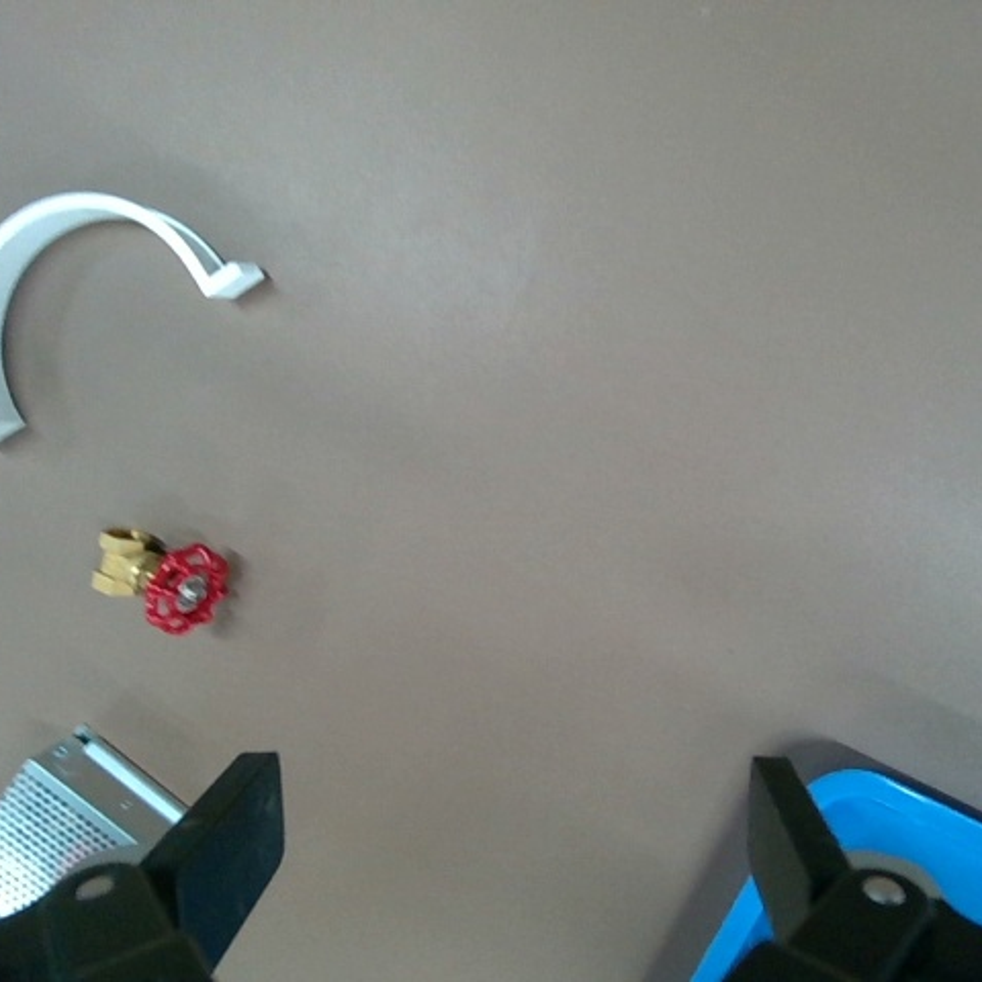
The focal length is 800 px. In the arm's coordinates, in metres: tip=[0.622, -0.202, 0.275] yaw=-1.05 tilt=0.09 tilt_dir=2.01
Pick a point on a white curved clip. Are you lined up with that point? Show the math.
White curved clip: pixel (48, 219)
Spot straight below the gripper: (590, 570)
Gap right in the image ≈ -0.297 m
Gap up in the image ≈ 0.200 m
Image right, in the arm's axes = (cos(yaw), sin(yaw)) = (cos(-1.05), sin(-1.05)) = (0.498, -0.867)
Image up, in the arm's axes = (-sin(yaw), cos(yaw)) = (0.867, 0.498)
Move = gap right × image right + gap up × image up = -0.297 × (0.498, -0.867) + 0.200 × (0.867, 0.498) = (0.025, 0.357) m
Target = tip + move = (0.622, -0.202) + (0.025, 0.357) = (0.647, 0.155) m
Length of the move = √(0.025² + 0.357²) = 0.358 m
Lined up (within 0.02 m)? 0.358 ≥ 0.02, so no
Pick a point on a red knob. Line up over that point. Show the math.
Red knob: pixel (187, 584)
Spot straight below the gripper: (590, 570)
Gap right in the image ≈ -0.219 m
Gap up in the image ≈ -0.001 m
Image right, in the arm's axes = (cos(yaw), sin(yaw)) = (cos(-1.05), sin(-1.05)) = (0.498, -0.867)
Image up, in the arm's axes = (-sin(yaw), cos(yaw)) = (0.867, 0.498)
Move = gap right × image right + gap up × image up = -0.219 × (0.498, -0.867) + (-0.001) × (0.867, 0.498) = (-0.110, 0.189) m
Target = tip + move = (0.622, -0.202) + (-0.110, 0.189) = (0.512, -0.013) m
Length of the move = √((-0.110)² + 0.189²) = 0.219 m
Lined up already (within 0.02 m)? 0.219 ≥ 0.02, so no
